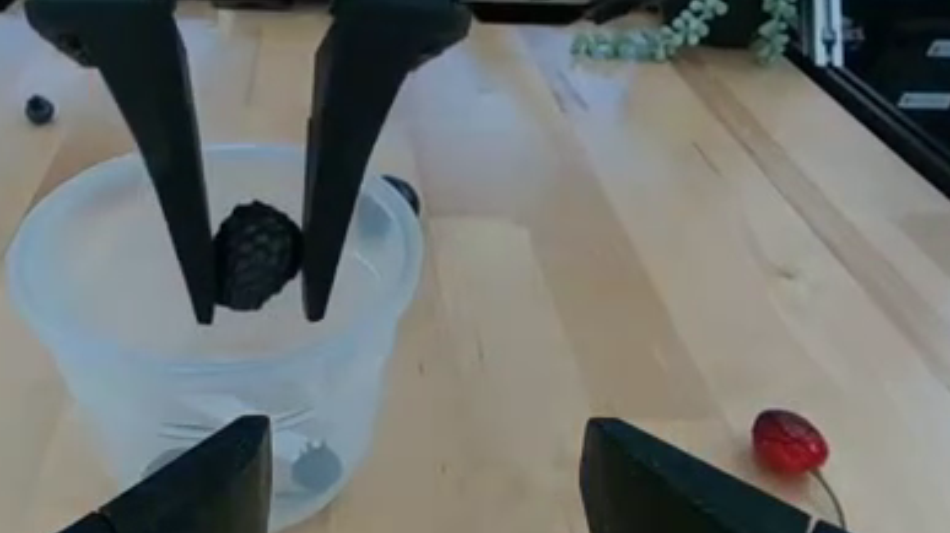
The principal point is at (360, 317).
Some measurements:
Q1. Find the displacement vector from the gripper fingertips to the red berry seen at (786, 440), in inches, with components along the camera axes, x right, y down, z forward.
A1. [5.1, 0.8, 5.9]

